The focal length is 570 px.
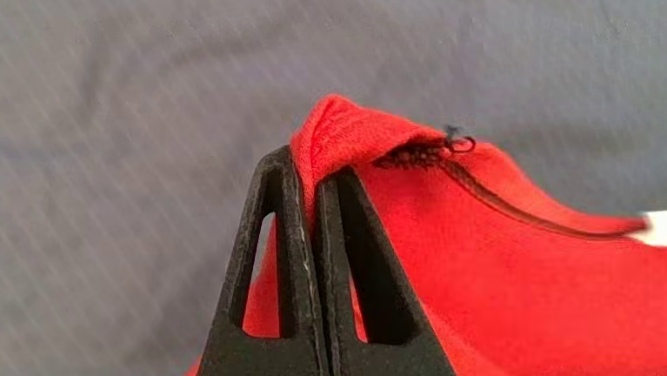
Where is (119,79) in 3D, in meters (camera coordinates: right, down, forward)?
(-0.077, -0.039, 0.193)

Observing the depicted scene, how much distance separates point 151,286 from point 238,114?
71 millimetres

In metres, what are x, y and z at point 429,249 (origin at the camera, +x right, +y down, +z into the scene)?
(0.033, 0.022, 0.205)

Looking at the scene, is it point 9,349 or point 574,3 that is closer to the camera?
point 9,349

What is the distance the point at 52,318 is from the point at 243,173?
0.279 feet

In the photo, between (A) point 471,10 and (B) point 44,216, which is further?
(A) point 471,10

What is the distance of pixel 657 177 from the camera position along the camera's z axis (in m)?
0.267

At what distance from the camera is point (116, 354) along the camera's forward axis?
7.46 inches

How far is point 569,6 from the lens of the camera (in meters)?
0.264

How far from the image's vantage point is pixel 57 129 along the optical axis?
18.5 centimetres

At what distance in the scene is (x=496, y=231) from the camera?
21.3 centimetres

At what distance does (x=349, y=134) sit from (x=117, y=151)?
0.105 meters

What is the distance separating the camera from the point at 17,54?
183 millimetres

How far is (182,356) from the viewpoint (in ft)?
0.643

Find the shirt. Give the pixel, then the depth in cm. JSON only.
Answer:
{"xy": [565, 316], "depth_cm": 21.8}

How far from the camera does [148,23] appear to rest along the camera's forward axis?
19.9 cm
